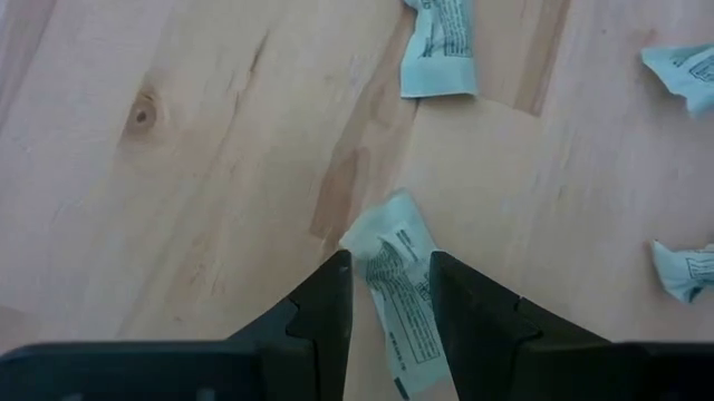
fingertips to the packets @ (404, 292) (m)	0.012
